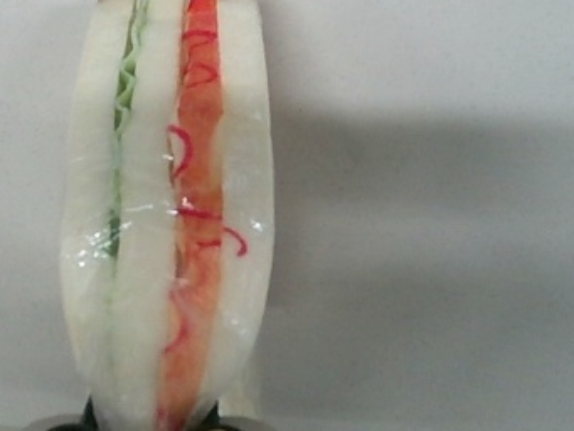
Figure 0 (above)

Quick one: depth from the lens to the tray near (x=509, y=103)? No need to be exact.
Approximately 23cm
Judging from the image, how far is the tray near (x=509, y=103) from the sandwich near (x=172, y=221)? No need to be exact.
Approximately 14cm
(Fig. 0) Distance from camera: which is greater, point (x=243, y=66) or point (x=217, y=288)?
Point (x=243, y=66)
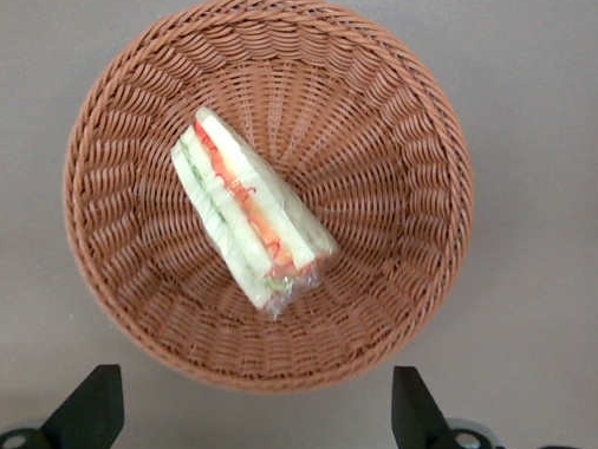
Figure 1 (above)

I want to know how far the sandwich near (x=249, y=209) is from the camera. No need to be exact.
Approximately 28cm
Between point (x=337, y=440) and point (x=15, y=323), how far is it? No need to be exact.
Approximately 32cm
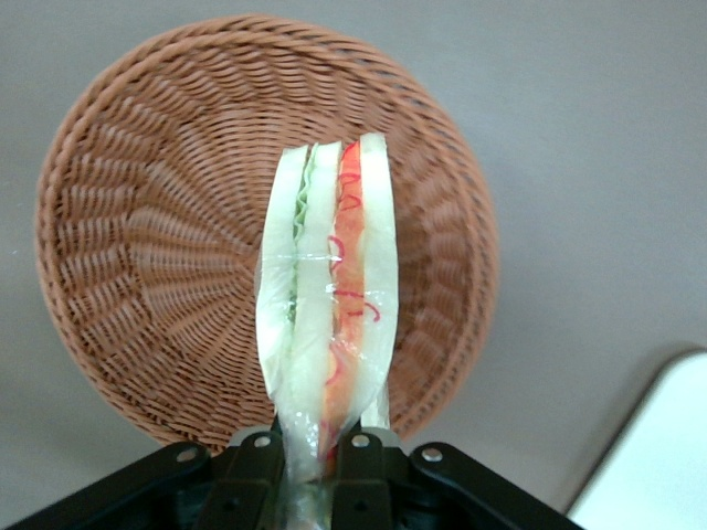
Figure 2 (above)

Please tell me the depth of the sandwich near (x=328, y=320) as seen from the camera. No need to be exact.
Approximately 14cm
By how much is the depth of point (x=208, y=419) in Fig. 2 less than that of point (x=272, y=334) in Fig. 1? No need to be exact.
8cm
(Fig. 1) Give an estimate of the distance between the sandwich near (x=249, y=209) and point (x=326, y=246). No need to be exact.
Approximately 6cm
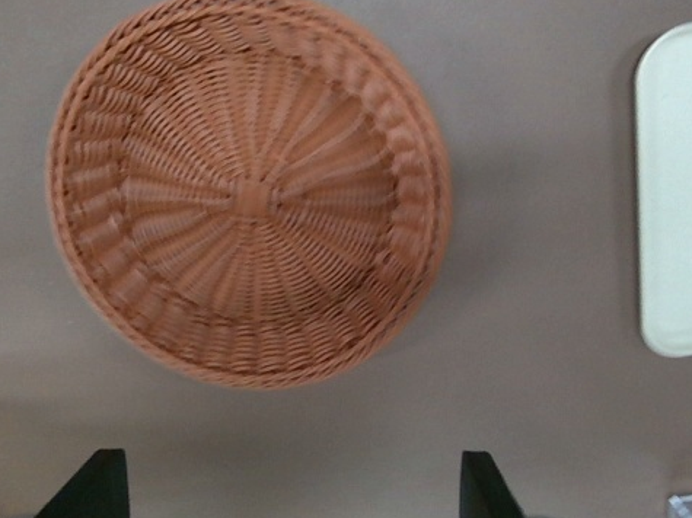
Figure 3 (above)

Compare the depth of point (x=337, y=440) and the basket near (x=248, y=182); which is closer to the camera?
The basket near (x=248, y=182)
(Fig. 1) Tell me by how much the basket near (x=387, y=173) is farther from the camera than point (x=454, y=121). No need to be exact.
Approximately 6cm
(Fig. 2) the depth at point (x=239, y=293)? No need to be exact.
Approximately 32cm
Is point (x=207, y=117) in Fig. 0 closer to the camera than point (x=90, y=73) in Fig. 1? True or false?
True
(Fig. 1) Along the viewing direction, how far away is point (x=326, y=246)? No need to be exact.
Approximately 30cm
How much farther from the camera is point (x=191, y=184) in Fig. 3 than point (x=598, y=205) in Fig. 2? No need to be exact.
15cm
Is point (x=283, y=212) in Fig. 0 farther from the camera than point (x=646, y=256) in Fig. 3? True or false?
False
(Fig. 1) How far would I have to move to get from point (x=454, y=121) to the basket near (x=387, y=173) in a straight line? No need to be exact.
Approximately 7cm
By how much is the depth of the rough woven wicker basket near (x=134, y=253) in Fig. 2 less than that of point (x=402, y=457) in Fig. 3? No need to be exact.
22cm
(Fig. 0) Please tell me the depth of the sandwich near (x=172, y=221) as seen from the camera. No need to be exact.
Approximately 14cm
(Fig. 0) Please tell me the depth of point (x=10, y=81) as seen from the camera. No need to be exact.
Approximately 22cm
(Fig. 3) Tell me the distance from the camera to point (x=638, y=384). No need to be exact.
Approximately 50cm
